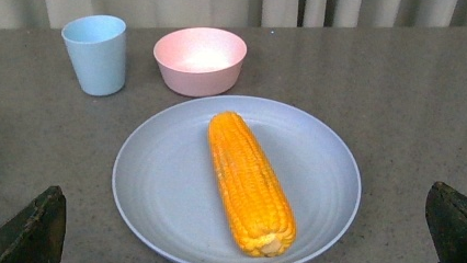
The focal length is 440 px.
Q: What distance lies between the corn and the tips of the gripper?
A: The gap from the gripper tips to the corn is around 24.1 centimeters.
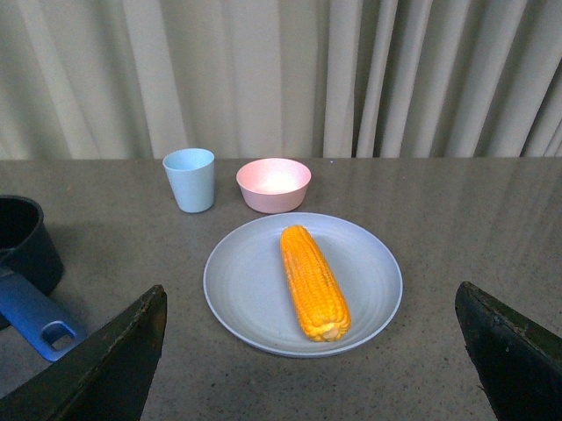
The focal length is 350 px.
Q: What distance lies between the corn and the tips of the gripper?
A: The gap from the gripper tips to the corn is around 24.1 centimeters.
